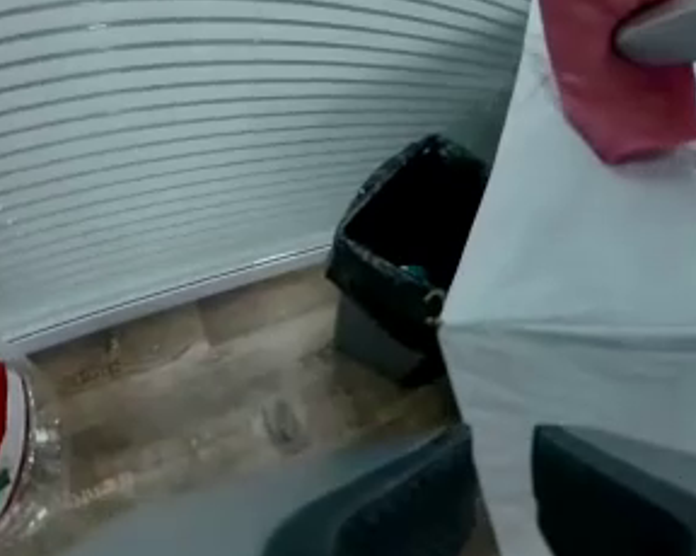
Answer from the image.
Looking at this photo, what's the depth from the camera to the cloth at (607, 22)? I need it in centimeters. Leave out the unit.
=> 11.5
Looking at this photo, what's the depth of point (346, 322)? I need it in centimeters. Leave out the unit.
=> 52.1
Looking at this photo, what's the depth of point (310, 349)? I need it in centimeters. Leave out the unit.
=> 60.1
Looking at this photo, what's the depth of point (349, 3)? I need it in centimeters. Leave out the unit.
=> 33.1
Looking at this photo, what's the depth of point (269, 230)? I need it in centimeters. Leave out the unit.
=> 59.7
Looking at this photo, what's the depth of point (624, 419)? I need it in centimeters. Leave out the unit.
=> 10.3
